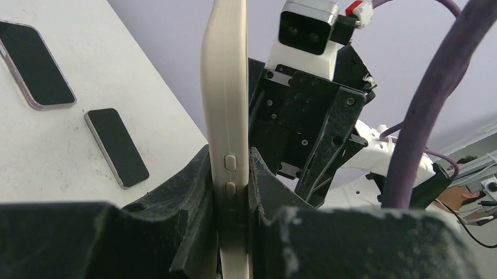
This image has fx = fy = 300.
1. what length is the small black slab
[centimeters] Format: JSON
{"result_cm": 14.5}
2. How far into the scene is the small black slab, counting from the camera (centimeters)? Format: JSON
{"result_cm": 50.7}
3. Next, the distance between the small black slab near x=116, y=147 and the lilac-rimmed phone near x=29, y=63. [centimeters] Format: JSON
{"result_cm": 18.0}
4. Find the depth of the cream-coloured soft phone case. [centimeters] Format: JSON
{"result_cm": 7.4}
